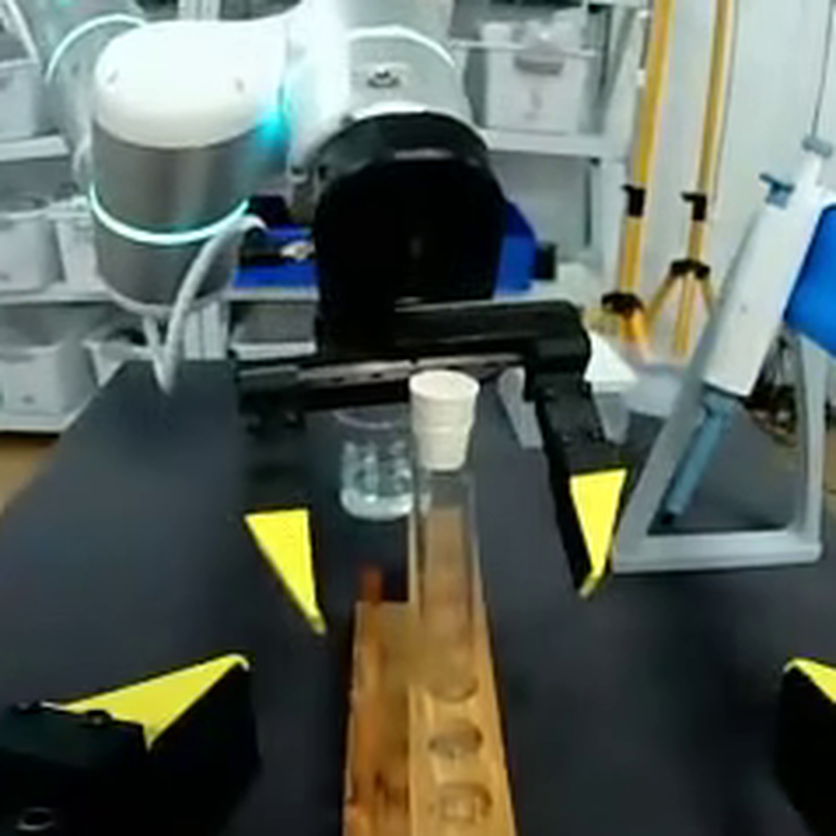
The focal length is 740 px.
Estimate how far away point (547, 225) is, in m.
2.468
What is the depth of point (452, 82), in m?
0.347
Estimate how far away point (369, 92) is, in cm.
30.8
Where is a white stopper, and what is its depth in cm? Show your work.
Position in the image: (442, 397)
Opposite edges: (444, 372), (444, 466)
Span in the image = 466 - 372 = 94 px
Physical span ≈ 3.0 cm
Depth = focal length · physical span / span in the image = 740 · 3.0 / 94 = 23.6 cm
